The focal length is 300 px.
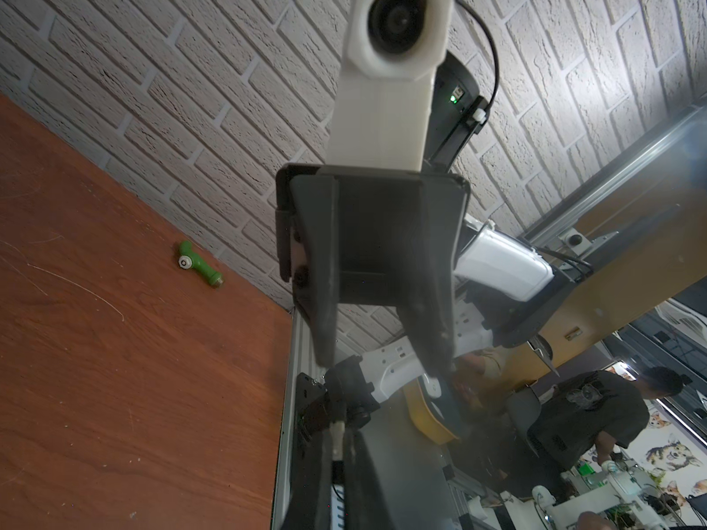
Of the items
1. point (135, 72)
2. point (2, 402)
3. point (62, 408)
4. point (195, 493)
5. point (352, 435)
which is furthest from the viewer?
point (135, 72)

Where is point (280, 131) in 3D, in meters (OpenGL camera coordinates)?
(-0.139, 0.234, -0.560)

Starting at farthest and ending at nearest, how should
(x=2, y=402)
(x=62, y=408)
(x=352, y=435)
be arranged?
(x=62, y=408), (x=2, y=402), (x=352, y=435)

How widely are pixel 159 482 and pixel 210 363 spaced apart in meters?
0.158

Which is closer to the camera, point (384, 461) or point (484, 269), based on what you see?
point (484, 269)

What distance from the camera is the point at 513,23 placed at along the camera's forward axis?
0.517 meters

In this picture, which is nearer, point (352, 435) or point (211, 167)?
point (352, 435)

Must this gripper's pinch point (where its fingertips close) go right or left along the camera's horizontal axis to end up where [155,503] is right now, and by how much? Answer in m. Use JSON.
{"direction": "left", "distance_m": 0.194}

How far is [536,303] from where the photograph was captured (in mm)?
395

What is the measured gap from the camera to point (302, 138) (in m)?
0.569

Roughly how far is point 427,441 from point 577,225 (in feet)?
1.992

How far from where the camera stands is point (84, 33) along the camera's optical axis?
1.528 feet

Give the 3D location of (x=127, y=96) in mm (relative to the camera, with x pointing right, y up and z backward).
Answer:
(-396, 276, -508)

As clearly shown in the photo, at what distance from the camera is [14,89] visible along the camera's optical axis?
1.596 ft

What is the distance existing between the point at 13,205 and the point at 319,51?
1.581 feet

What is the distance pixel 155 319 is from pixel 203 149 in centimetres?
31.8

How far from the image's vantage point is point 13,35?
456mm

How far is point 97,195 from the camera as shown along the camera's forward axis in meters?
0.470

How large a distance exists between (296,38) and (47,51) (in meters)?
0.406

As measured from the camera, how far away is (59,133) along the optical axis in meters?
0.523

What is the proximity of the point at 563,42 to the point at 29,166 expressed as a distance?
0.865 metres

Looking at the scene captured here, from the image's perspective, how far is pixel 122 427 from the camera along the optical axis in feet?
0.984

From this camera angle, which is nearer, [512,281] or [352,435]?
[352,435]

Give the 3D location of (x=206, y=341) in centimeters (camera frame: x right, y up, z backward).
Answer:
(-23.2, -11.3, -45.3)

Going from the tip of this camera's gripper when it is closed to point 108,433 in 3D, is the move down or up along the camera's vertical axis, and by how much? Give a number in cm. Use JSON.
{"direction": "down", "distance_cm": 10.9}

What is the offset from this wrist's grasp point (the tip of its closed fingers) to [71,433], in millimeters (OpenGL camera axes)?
(-265, -97, -173)

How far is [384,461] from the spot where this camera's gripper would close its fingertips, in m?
0.593
